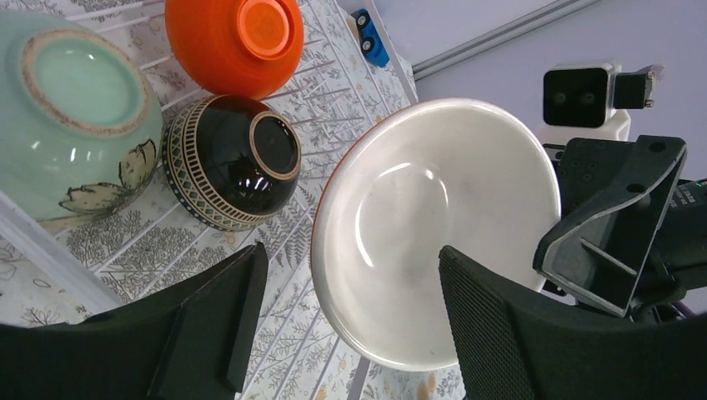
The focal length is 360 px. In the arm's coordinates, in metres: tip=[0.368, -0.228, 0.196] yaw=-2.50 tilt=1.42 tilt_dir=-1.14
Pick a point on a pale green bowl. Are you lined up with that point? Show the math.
Pale green bowl: at (79, 104)
Where the gripper would land, going straight down: (348, 249)
Gap right in the picture ≈ -0.083 m
Gap up in the picture ≈ 0.066 m
Picture right, in the arm's axes = (cos(yaw), sin(yaw)) = (cos(-2.50), sin(-2.50)) = (-0.801, -0.598)
Picture up, in the arm's axes = (-sin(yaw), cos(yaw)) = (0.598, -0.801)
Move = gap right * picture right + gap up * picture up = -0.083 * (-0.801, -0.598) + 0.066 * (0.598, -0.801) = (0.106, -0.003) m
Goal = tip + move = (0.368, -0.228) + (0.106, -0.003) = (0.474, -0.231) m
Length of the move = sqrt(0.106^2 + (-0.003)^2) = 0.106 m
Lined up (within 0.02 m)? 0.106 >= 0.02, so no
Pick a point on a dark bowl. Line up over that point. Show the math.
Dark bowl: at (232, 153)
Where the gripper would land, going straight down: (348, 249)
Gap right in the picture ≈ 0.006 m (measured parallel to the ground, though from here the point appears left of the landing spot)
Gap up in the picture ≈ 0.088 m
Picture right, in the arm's axes = (cos(yaw), sin(yaw)) = (cos(-2.50), sin(-2.50)) = (-0.801, -0.598)
Picture up, in the arm's axes = (-sin(yaw), cos(yaw)) = (0.598, -0.801)
Move = gap right * picture right + gap up * picture up = 0.006 * (-0.801, -0.598) + 0.088 * (0.598, -0.801) = (0.048, -0.074) m
Goal = tip + move = (0.368, -0.228) + (0.048, -0.074) = (0.416, -0.302) m
Length of the move = sqrt(0.048^2 + (-0.074)^2) = 0.088 m
Lined up already (within 0.02 m)? 0.088 >= 0.02, so no
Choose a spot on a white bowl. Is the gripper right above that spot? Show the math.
White bowl: at (443, 181)
Where the gripper would land, going straight down: (348, 249)
Gap right in the picture ≈ 0.034 m
Gap up in the picture ≈ 0.037 m
Picture right, in the arm's axes = (cos(yaw), sin(yaw)) = (cos(-2.50), sin(-2.50)) = (-0.801, -0.598)
Picture up, in the arm's axes = (-sin(yaw), cos(yaw)) = (0.598, -0.801)
Move = gap right * picture right + gap up * picture up = 0.034 * (-0.801, -0.598) + 0.037 * (0.598, -0.801) = (-0.005, -0.050) m
Goal = tip + move = (0.368, -0.228) + (-0.005, -0.050) = (0.363, -0.278) m
Length of the move = sqrt((-0.005)^2 + (-0.050)^2) = 0.050 m
Lined up (within 0.02 m)? 0.050 >= 0.02, so no
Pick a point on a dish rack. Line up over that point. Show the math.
Dish rack: at (328, 107)
Where the gripper would land, going straight down: (348, 249)
Gap right in the picture ≈ 0.186 m (measured parallel to the ground, though from here the point appears left of the landing spot)
Gap up in the picture ≈ 0.286 m
Picture right, in the arm's axes = (cos(yaw), sin(yaw)) = (cos(-2.50), sin(-2.50)) = (-0.801, -0.598)
Picture up, in the arm's axes = (-sin(yaw), cos(yaw)) = (0.598, -0.801)
Move = gap right * picture right + gap up * picture up = 0.186 * (-0.801, -0.598) + 0.286 * (0.598, -0.801) = (0.022, -0.340) m
Goal = tip + move = (0.368, -0.228) + (0.022, -0.340) = (0.390, -0.568) m
Length of the move = sqrt(0.022^2 + (-0.340)^2) = 0.341 m
Lined up already (within 0.02 m)? 0.341 >= 0.02, so no
